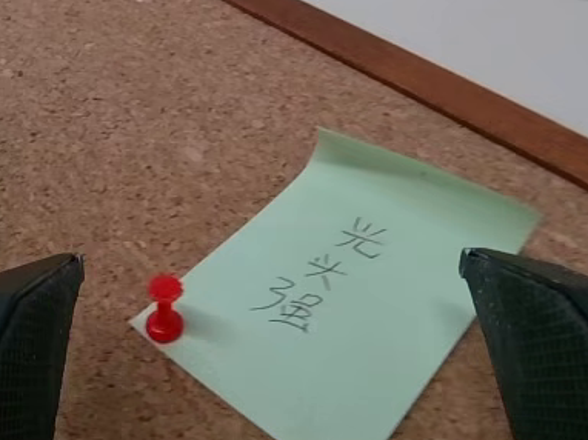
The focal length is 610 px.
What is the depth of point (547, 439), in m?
0.079
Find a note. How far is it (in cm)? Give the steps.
Pixel: (350, 319)
Endpoints: (254, 217), (446, 356)
Apparent size = sqrt((446 - 254)^2 + (356 - 217)^2) = 237 px
Physical size ≈ 5.0 cm
Depth = focal length * physical size / apparent size = 610 * 5.0 / 237 = 12.9 cm
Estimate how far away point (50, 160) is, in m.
0.152
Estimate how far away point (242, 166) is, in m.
0.151
